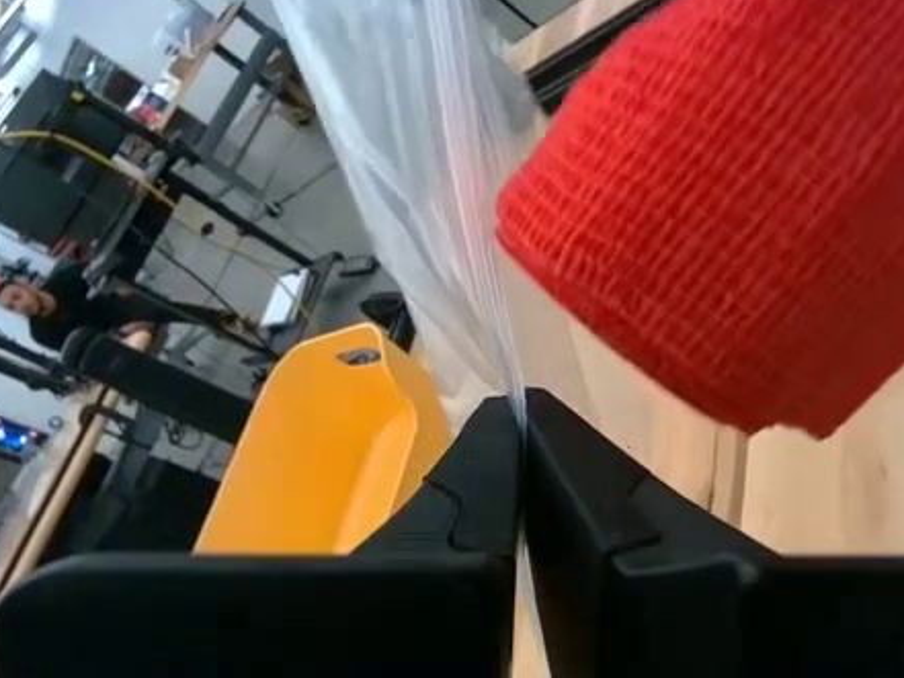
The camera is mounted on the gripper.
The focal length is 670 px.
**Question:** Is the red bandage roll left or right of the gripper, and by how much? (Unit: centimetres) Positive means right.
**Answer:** +2.5

